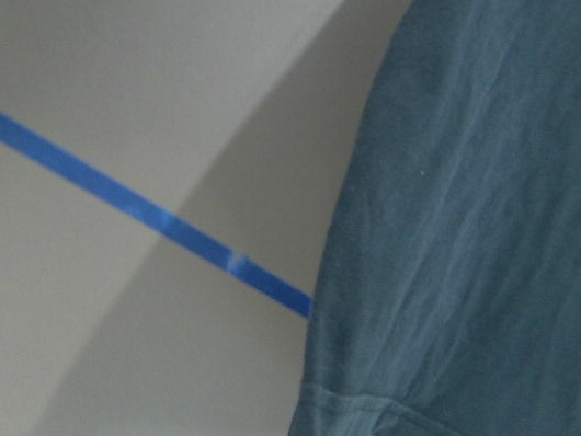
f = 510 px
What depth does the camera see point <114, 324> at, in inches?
It's roughly 8.6in from the lens.
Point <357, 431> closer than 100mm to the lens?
No.
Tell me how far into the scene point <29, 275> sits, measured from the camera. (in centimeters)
Estimated at 20.7cm.
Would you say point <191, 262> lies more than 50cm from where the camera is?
No.
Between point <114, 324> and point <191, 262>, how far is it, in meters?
0.042m or so.
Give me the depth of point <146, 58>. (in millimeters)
The depth is 207mm.
